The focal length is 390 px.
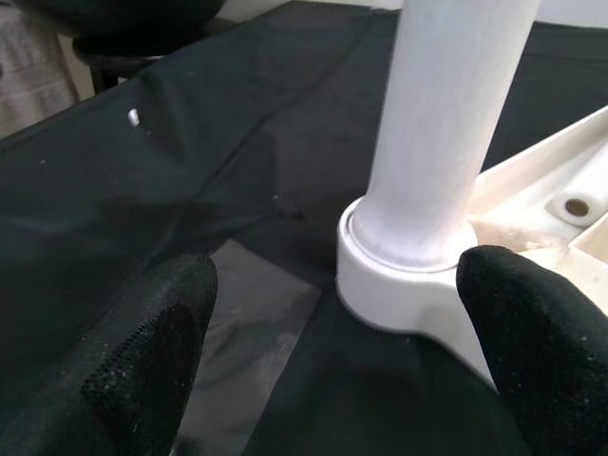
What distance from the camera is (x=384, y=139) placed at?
4.82 inches

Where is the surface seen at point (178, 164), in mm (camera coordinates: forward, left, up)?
(257, 84, 39)

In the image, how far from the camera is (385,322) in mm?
153

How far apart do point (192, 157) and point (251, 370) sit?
0.165 metres

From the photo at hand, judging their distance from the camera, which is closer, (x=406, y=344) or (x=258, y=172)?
(x=406, y=344)

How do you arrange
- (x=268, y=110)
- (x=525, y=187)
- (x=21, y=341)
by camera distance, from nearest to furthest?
(x=21, y=341), (x=525, y=187), (x=268, y=110)

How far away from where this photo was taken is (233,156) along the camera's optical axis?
0.866 ft

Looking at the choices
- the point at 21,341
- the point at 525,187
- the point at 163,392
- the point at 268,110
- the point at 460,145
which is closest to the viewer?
the point at 163,392

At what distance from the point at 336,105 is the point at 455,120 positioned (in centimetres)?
24.6

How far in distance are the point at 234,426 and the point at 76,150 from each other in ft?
0.754

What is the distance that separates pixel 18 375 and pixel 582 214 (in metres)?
0.273

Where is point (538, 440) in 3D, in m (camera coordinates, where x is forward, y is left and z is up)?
(0.067, -0.041, -0.038)

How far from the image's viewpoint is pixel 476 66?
9.6 centimetres

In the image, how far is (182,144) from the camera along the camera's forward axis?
0.278 m

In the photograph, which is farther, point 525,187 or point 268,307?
point 525,187

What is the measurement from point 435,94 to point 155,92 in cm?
32.0

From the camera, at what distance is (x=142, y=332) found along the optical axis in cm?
6.6

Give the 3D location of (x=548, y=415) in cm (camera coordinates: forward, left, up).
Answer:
(6.5, -4.2, -3.3)

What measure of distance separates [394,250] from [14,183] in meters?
0.236

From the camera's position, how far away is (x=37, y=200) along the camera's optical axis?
0.223m

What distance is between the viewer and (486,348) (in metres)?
0.086

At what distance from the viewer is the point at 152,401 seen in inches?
2.59

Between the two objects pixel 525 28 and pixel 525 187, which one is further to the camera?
pixel 525 187
